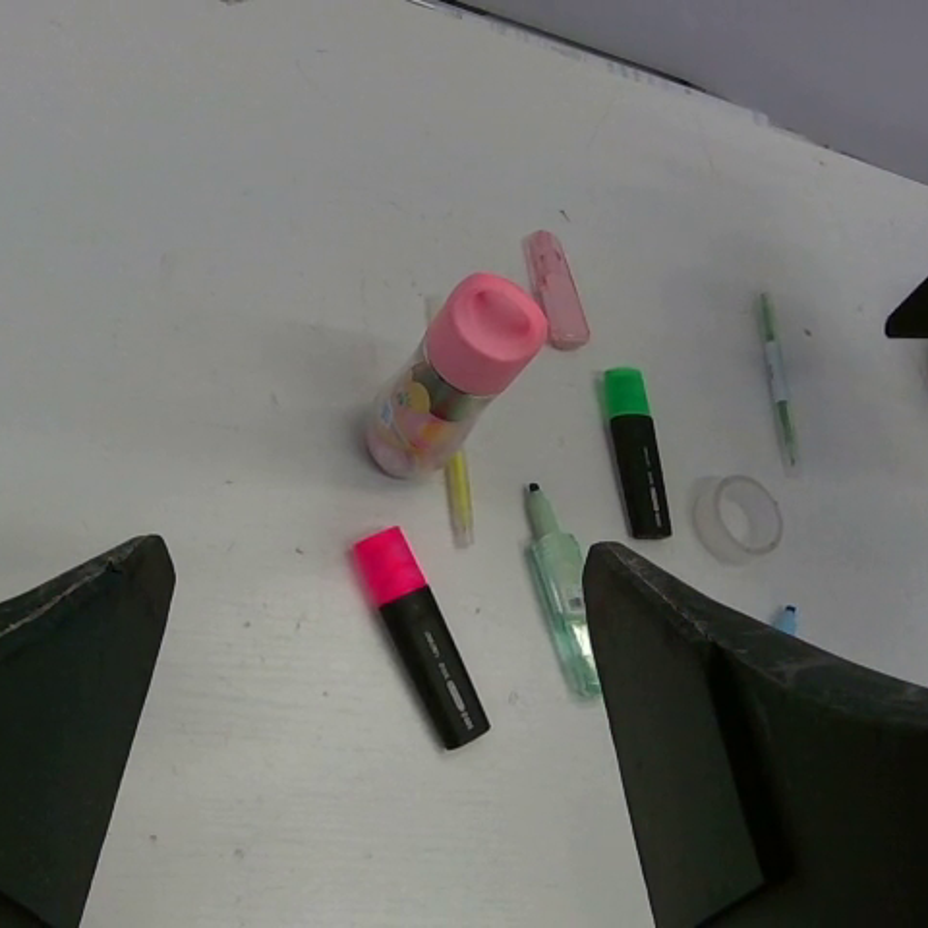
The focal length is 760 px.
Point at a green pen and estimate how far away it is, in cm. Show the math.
Pixel: (555, 559)
Endpoints: (532, 483), (596, 694)
Apparent size = sqrt((596 - 532)**2 + (694 - 483)**2) = 220 px
Physical size ~ 11.4 cm
Distance = focal length * physical size / apparent size = 760 * 11.4 / 220 = 39.4 cm
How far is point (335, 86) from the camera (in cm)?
49.6
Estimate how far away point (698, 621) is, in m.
0.099
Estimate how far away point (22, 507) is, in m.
0.330
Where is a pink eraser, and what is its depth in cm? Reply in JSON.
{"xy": [555, 290], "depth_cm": 47.1}
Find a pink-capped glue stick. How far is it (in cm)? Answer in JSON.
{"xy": [486, 333], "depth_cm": 29.3}
